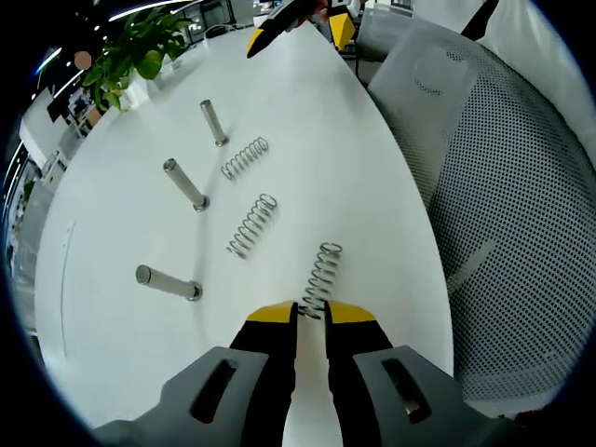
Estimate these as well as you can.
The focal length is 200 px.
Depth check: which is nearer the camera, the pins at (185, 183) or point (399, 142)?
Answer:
The pins at (185, 183)
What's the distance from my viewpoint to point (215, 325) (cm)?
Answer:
11.7 cm
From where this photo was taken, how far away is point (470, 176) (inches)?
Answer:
5.3 in
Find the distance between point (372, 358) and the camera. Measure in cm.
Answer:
5.6 cm
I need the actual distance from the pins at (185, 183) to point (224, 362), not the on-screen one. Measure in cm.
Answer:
13.2 cm
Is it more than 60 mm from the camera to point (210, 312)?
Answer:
Yes
